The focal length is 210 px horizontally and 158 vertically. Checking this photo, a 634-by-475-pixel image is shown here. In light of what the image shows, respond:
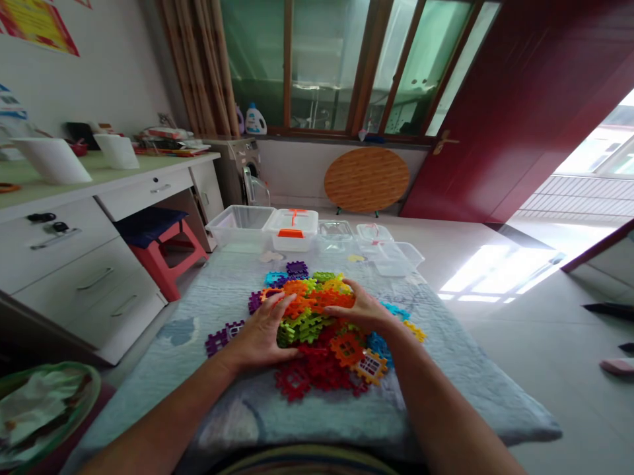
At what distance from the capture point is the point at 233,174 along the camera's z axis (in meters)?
1.391

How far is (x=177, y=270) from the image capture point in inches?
38.42

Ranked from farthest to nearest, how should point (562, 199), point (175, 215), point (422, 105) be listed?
point (562, 199) > point (422, 105) > point (175, 215)

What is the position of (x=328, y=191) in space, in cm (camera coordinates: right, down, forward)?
(12.0, -63.4, 213.1)

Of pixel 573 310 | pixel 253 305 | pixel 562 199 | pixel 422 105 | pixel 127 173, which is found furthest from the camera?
pixel 562 199

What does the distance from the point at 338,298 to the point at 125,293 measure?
0.774m

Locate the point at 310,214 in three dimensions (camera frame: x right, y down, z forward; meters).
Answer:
(-0.021, -0.107, 0.703)

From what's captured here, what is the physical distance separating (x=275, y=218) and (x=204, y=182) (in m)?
0.776

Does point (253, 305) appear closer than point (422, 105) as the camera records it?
Yes

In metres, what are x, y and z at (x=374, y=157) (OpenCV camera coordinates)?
(0.529, -0.977, 1.882)

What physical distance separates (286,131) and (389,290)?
2.116 metres

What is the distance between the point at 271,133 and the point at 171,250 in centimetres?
159.3

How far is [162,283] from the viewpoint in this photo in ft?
3.011

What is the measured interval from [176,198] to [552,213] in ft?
15.624

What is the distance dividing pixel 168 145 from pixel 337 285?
1.217 m

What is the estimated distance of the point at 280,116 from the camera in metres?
1.774

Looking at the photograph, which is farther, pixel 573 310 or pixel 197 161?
pixel 573 310

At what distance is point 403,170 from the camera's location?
6.405 feet

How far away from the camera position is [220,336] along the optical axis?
0.373m

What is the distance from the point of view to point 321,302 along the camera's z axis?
0.405m

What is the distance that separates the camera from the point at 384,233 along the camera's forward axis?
2.222 feet

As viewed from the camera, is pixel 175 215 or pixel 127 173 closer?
pixel 127 173

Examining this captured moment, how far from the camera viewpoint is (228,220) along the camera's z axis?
0.673m
